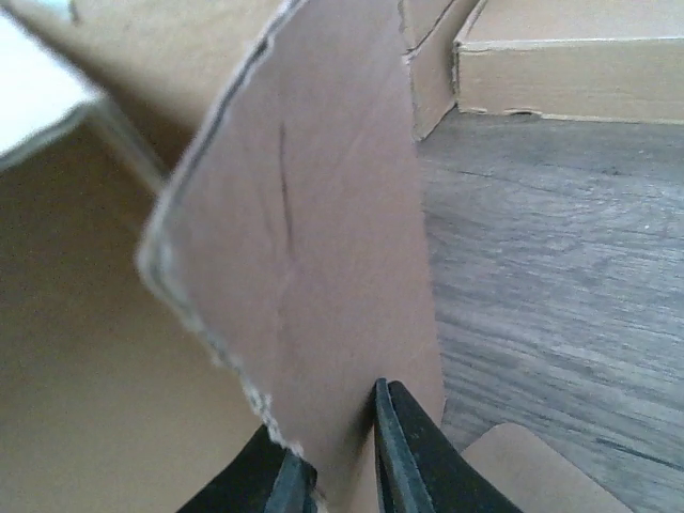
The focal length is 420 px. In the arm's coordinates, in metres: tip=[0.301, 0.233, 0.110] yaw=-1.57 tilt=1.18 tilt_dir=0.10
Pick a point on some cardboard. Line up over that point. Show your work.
Cardboard: pixel (563, 59)
Spot straight below the gripper: (346, 407)
Offset right in the picture ≈ 0.127 m
Offset up in the picture ≈ 0.224 m
Picture right, in the arm's axes = (cos(yaw), sin(yaw)) = (cos(-1.57), sin(-1.57)) = (0.001, -1.000)
Picture up, in the arm's axes = (-sin(yaw), cos(yaw)) = (1.000, 0.001)
Move = offset right × picture right + offset up × picture up = 0.127 × (0.001, -1.000) + 0.224 × (1.000, 0.001) = (0.224, -0.127) m
New position = tip + move = (0.301, 0.233) + (0.224, -0.127) = (0.525, 0.106) m
Length of the move = √(0.224² + (-0.127)²) = 0.257 m
Lined up to begin with (within 0.02 m)? 0.257 ≥ 0.02, so no
